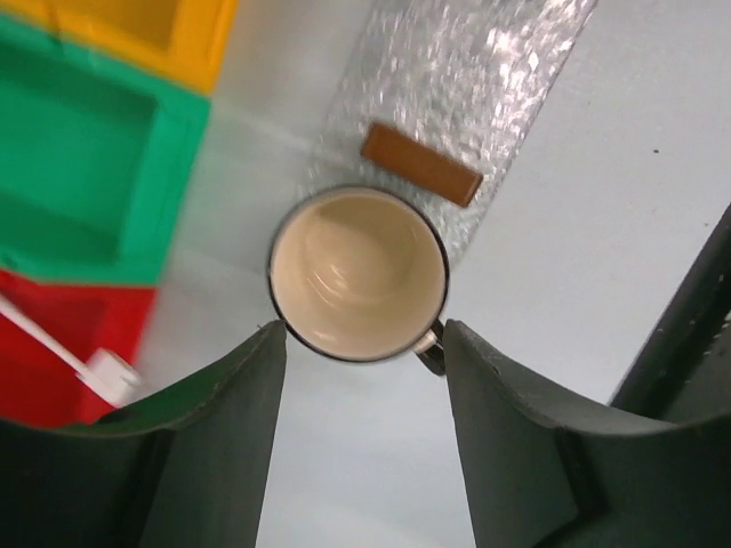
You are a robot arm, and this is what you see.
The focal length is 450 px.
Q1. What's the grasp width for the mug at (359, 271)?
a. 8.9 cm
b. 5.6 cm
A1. a

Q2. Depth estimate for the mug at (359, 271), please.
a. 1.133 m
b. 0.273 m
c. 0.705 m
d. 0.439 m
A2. b

